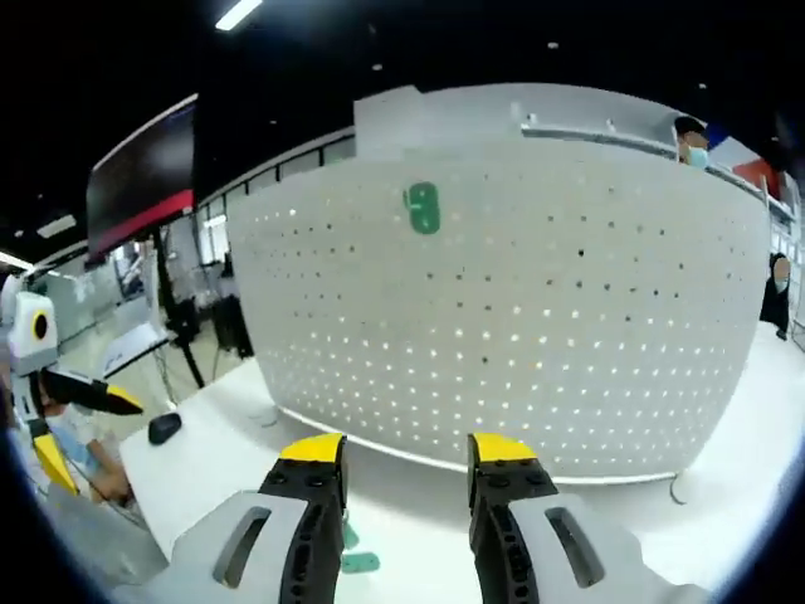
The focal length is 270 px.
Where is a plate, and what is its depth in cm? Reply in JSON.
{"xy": [566, 327], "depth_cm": 19.7}
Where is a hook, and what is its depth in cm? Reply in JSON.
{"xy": [423, 208], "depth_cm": 21.2}
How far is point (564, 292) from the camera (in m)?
0.19
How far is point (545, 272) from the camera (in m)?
0.19
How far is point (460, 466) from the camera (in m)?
0.30
